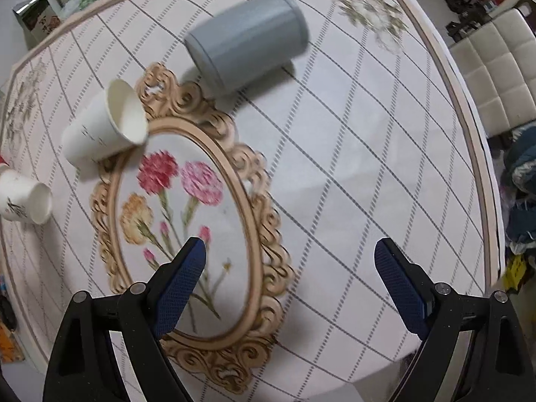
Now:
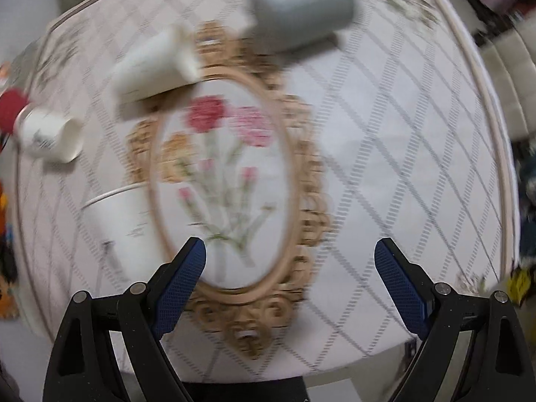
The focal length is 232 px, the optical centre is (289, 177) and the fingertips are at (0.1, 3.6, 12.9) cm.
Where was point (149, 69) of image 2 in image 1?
[95, 134]
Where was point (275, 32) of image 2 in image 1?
[214, 77]
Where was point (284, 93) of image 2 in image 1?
[234, 141]
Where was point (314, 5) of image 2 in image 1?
[254, 39]
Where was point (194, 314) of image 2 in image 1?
[178, 359]
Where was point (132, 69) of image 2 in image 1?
[79, 135]
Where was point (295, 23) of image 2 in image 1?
[234, 65]
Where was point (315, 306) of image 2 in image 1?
[288, 347]
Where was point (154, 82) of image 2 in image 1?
[102, 146]
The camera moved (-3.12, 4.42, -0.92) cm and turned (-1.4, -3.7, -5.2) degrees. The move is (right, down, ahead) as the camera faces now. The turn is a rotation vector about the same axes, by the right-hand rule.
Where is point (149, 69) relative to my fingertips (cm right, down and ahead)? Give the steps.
Match in image 1: (95, 134)
Lens distortion: too large to triangulate
Depth ≈ 16.7 cm
Right of the camera ≈ -12.8 cm
Down from the camera ≈ -9.9 cm
Offset = (right, down, depth) - fingertips = (-12.8, -9.9, 16.7) - (0.1, 3.6, 12.9) = (-12.9, -13.5, 3.8) cm
Would closing now pinch that exact spot? no
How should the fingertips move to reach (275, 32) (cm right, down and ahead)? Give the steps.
Match in image 1: (214, 77)
Lens distortion: too large to triangulate
Depth ≈ 18.7 cm
Right of the camera ≈ -1.3 cm
Down from the camera ≈ -13.7 cm
Offset = (right, down, depth) - fingertips = (-1.3, -13.7, 18.7) - (0.1, 3.6, 12.9) = (-1.4, -17.3, 5.8) cm
Would closing now pinch that exact spot? no
